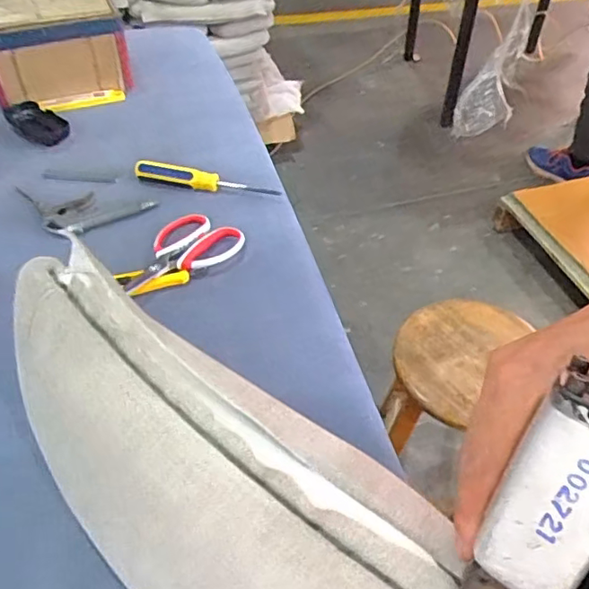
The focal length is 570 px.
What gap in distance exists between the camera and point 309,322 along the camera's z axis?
2.162ft

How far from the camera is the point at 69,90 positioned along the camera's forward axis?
0.943 m

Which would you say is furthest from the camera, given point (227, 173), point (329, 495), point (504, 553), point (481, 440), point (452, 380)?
point (452, 380)

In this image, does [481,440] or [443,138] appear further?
[443,138]

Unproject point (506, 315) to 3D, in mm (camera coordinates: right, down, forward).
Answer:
(388, 38, 1039)

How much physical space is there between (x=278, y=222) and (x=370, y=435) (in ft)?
1.070

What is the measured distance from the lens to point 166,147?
835 millimetres

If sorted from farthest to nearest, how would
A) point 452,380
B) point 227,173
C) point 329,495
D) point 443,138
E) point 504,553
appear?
point 443,138
point 452,380
point 227,173
point 329,495
point 504,553

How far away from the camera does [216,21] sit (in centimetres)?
181.9

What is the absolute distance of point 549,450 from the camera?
0.216 m

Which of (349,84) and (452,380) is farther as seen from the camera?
(349,84)

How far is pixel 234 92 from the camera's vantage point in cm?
101.0

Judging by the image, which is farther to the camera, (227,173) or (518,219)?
(518,219)

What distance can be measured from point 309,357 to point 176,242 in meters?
0.222

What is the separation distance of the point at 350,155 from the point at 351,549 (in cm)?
199.7

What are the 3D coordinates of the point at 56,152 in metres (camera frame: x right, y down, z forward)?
(-0.351, -0.210, 0.854)

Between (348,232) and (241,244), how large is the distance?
1.236m

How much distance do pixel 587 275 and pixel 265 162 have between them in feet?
3.903

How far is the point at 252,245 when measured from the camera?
0.718m

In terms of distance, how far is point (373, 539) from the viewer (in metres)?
0.278

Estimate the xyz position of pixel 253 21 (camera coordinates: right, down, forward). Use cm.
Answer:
(-13.3, -89.4, 187.7)

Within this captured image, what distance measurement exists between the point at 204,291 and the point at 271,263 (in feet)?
0.311

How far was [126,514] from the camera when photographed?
0.368 meters
